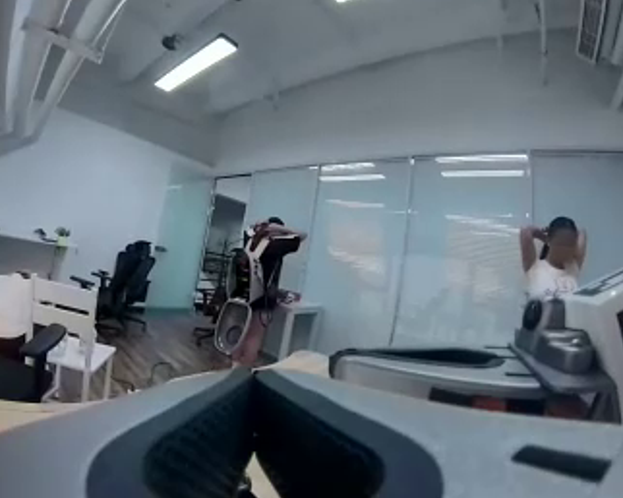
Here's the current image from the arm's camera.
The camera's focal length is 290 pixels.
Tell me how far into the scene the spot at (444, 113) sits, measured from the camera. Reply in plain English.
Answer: It's roughly 2.72m from the lens.
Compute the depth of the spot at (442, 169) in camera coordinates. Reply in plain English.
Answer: Depth: 2.75m.
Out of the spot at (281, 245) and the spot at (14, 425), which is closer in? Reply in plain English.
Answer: The nearer one is the spot at (14, 425).
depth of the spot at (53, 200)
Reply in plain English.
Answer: Looks like 2.44m.
